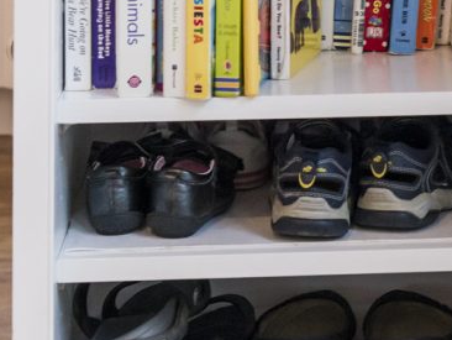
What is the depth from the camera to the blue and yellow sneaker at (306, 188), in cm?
131.3
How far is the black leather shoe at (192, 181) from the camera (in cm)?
131.2
